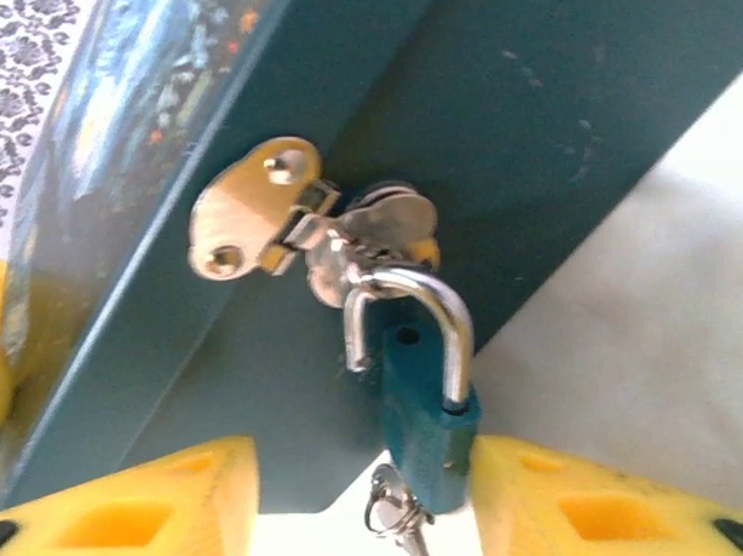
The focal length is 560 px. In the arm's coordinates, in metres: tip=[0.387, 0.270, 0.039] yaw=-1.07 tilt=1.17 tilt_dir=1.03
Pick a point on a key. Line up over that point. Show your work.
Key: pixel (394, 505)
Going straight down, the gripper lands at: (401, 466)
Offset right in the picture ≈ -0.023 m
Offset up in the picture ≈ -0.006 m
Picture right, in the arm's axes = (cos(yaw), sin(yaw)) = (cos(-1.07), sin(-1.07)) = (0.480, -0.877)
Picture up, in the arm's axes = (-sin(yaw), cos(yaw)) = (0.877, 0.480)
Move = offset right × picture right + offset up × picture up = -0.023 × (0.480, -0.877) + (-0.006) × (0.877, 0.480) = (-0.016, 0.017) m
Target = tip + move = (0.387, 0.270) + (-0.016, 0.017) = (0.371, 0.287) m
Length of the move = √((-0.016)² + 0.017²) = 0.023 m
Lined up to begin with (within 0.02 m)? 0.023 ≥ 0.02, so no
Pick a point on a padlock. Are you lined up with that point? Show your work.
Padlock: pixel (431, 408)
Going straight down, the gripper lands at: (401, 466)
Offset right in the picture ≈ 0.014 m
Offset up in the picture ≈ 0.006 m
Picture right, in the arm's axes = (cos(yaw), sin(yaw)) = (cos(-1.07), sin(-1.07)) = (0.480, -0.877)
Picture up, in the arm's axes = (-sin(yaw), cos(yaw)) = (0.877, 0.480)
Move = offset right × picture right + offset up × picture up = 0.014 × (0.480, -0.877) + 0.006 × (0.877, 0.480) = (0.012, -0.009) m
Target = tip + move = (0.387, 0.270) + (0.012, -0.009) = (0.399, 0.261) m
Length of the move = √(0.012² + (-0.009)²) = 0.015 m
Lined up (within 0.02 m)? 0.015 < 0.02, so yes
